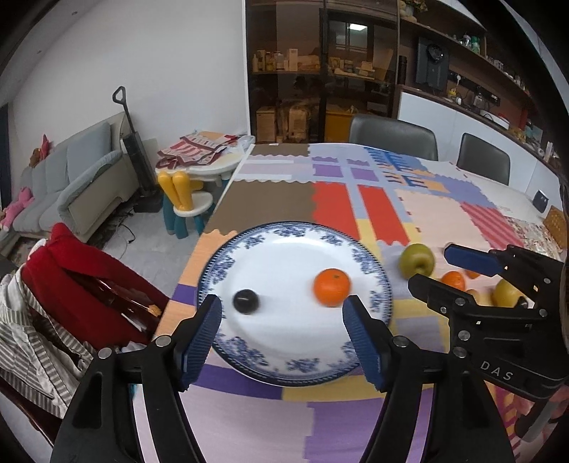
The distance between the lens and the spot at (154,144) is 59.1 in.
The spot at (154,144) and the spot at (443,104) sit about 83.5 in from each other.
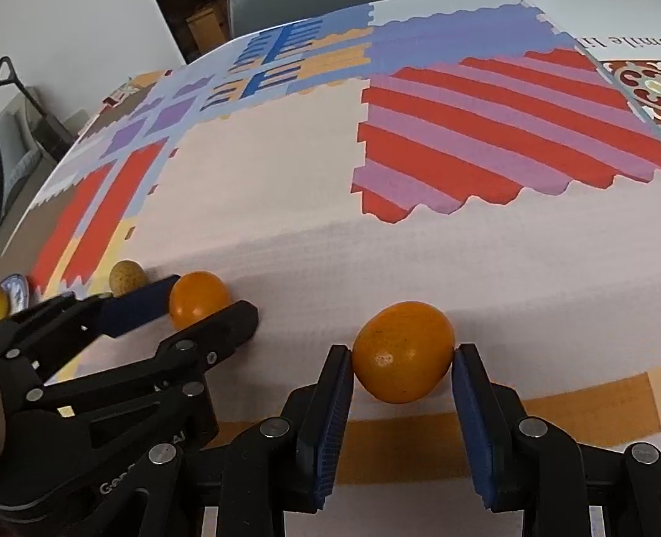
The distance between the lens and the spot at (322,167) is 9.3 in.
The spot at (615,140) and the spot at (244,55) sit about 18.3 in from each other.
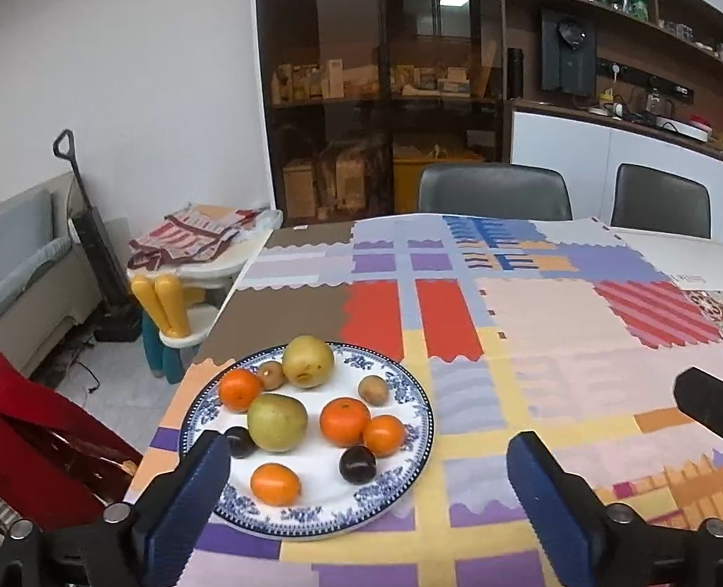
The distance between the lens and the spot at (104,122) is 56.3 in.
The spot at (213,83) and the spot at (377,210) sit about 36.4 in from each other.
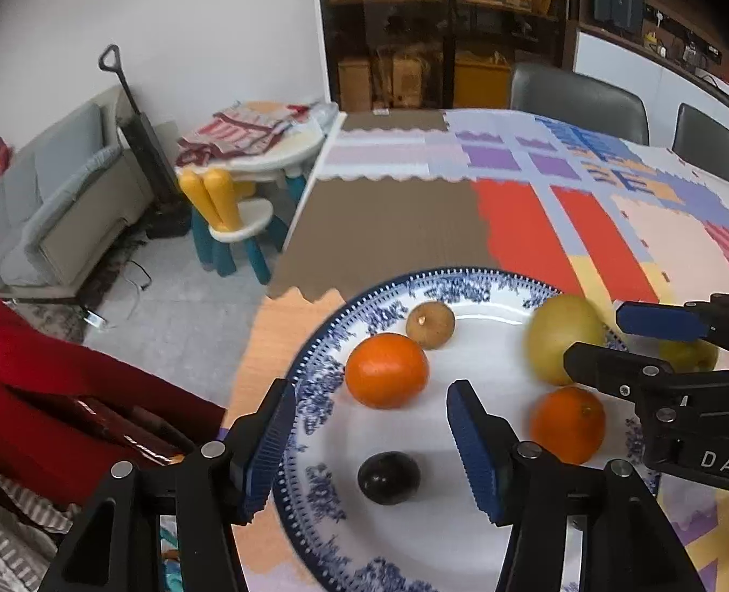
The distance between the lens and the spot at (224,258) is 49.4 in.
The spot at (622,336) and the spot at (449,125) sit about 15.5 in from each other.
